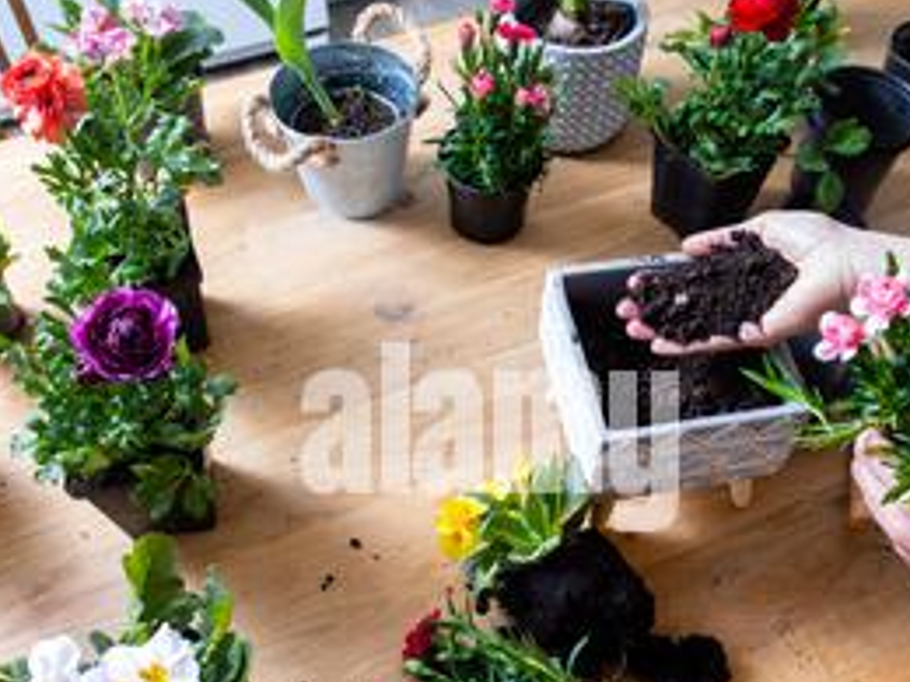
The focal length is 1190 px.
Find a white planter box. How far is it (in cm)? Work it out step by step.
Location: (652, 442)
Opposite edges: (540, 316), (740, 480)
Apparent span = sqrt((740 - 540)^2 + (480 - 316)^2) = 259 px
True span: about 18.8 cm
Distance = focal length * true span / apparent span = 1190 * 18.8 / 259 = 86.4 cm
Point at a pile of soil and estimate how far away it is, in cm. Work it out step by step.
Location: (715, 292)
Opposite edges: (642, 316), (792, 267)
Apparent span = sqrt((792 - 642)^2 + (316 - 267)^2) = 158 px
True span: about 12.0 cm
Distance = focal length * true span / apparent span = 1190 * 12.0 / 158 = 90.4 cm
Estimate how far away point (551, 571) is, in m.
0.834
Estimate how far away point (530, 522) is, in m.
0.849
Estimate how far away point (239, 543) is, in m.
0.907
